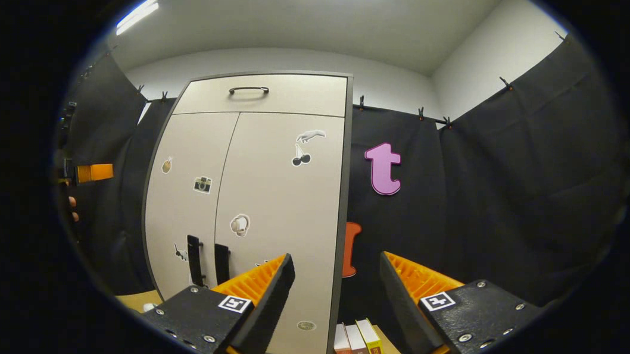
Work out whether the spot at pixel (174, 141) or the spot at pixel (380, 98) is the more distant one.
I'd go with the spot at pixel (380, 98).
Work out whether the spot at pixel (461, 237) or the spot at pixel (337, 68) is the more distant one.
I'd go with the spot at pixel (337, 68).
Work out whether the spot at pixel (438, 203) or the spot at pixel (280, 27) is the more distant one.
I'd go with the spot at pixel (280, 27).
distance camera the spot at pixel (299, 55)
That's 5.3 feet.
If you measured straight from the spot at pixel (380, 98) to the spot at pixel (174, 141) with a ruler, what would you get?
Estimated: 5.4 feet.
